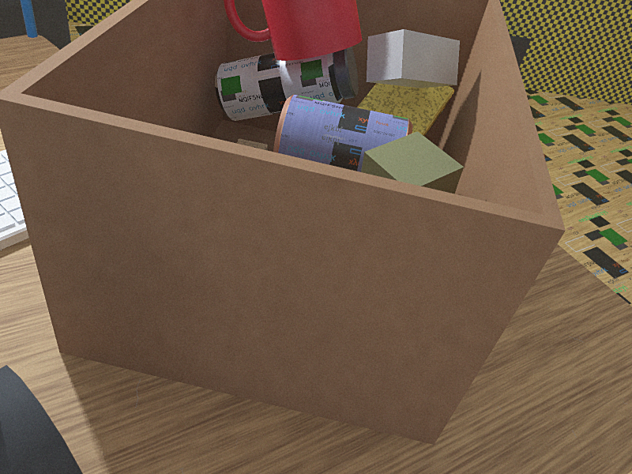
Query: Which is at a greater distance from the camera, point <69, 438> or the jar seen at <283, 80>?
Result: The jar seen at <283, 80>
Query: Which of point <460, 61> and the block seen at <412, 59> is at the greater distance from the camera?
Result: Point <460, 61>
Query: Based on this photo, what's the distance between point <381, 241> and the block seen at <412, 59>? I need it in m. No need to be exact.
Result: 0.25 metres
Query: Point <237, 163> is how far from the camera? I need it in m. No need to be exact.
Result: 0.28 metres
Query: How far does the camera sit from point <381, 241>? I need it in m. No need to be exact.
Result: 0.29 metres
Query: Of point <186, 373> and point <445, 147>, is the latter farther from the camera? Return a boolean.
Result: True
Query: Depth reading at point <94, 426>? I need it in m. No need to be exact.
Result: 0.38 metres
